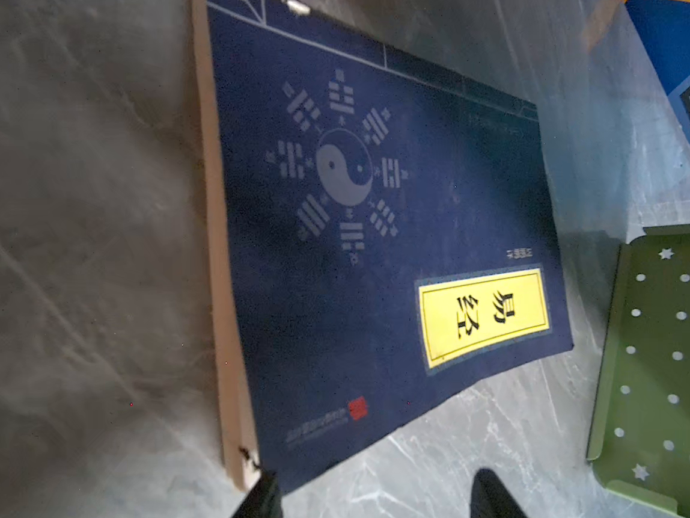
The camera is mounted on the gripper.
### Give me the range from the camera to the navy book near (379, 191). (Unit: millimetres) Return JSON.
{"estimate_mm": 151}

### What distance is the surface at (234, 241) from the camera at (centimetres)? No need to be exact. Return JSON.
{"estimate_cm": 11}

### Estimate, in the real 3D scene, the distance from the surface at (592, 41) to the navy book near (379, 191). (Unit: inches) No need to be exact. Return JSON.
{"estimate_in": 11}

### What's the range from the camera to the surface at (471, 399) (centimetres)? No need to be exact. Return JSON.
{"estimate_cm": 20}

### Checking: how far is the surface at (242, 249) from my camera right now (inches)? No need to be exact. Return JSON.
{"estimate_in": 4}

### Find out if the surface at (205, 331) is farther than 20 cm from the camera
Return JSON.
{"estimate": false}

